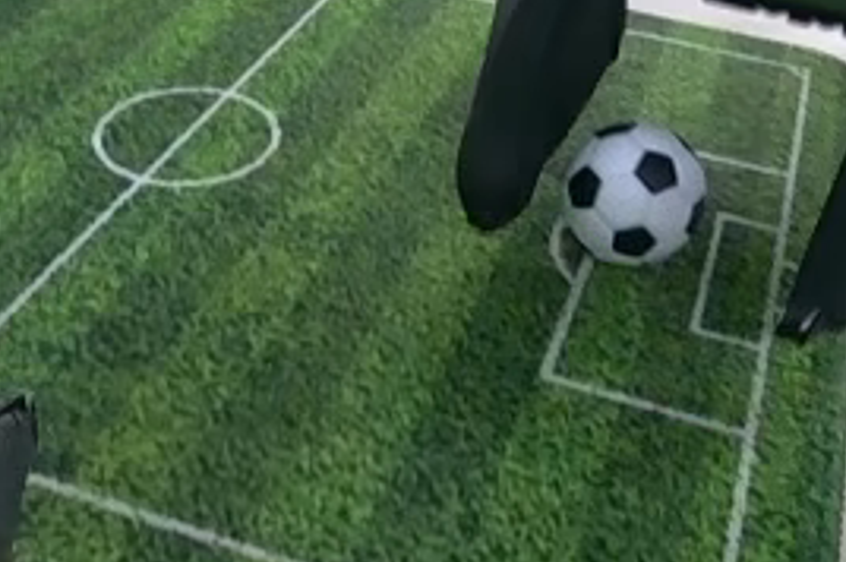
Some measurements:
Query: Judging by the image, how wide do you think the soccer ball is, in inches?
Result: approximately 0.9 inches
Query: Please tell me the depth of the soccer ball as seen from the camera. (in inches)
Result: approximately 7.8 inches
